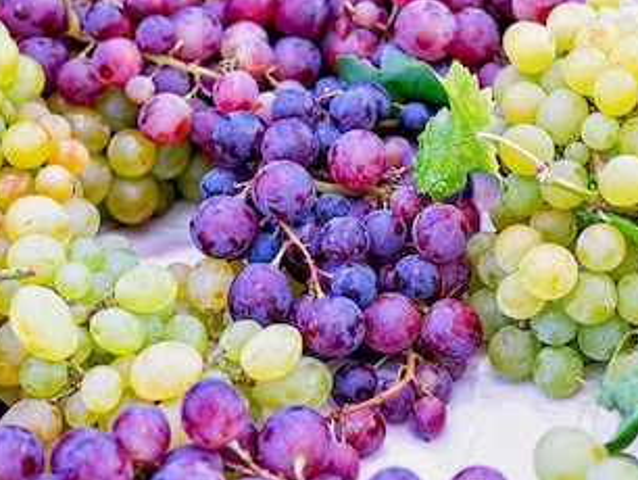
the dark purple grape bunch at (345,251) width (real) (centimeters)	9.3
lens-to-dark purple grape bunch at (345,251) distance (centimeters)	71.3
